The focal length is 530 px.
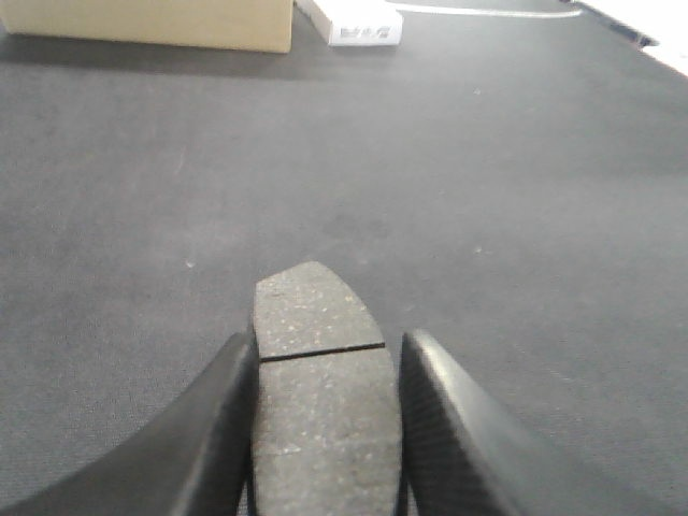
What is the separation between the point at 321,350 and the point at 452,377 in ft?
0.103

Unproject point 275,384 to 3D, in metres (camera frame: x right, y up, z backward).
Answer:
(-0.011, -0.031, -0.110)

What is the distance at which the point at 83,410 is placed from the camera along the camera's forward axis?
13.83 inches

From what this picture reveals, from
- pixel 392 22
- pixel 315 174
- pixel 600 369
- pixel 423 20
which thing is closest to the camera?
pixel 600 369

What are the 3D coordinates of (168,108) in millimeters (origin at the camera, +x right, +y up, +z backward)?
(-214, 168, -700)

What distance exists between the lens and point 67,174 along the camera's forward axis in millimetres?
558

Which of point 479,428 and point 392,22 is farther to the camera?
point 392,22

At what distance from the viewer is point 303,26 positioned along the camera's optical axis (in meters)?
1.018

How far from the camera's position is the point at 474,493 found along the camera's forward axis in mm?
69

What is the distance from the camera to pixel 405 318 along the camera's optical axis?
0.442m

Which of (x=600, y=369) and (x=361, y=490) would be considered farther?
(x=600, y=369)

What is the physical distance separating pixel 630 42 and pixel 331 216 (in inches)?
38.34

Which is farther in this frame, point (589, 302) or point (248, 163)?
point (248, 163)

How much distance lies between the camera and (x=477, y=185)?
62.1 cm

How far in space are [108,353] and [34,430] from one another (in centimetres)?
6.7

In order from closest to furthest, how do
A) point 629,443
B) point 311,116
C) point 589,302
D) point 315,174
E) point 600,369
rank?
point 629,443
point 600,369
point 589,302
point 315,174
point 311,116

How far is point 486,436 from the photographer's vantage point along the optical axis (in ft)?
0.258

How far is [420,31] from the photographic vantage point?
3.493 ft

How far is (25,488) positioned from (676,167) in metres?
0.791

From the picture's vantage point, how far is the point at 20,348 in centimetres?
38.4

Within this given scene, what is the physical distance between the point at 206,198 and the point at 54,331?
203 mm

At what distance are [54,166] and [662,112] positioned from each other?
88.5cm

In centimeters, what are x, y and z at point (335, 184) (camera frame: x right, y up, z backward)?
(0.6, 5.7, -59.3)
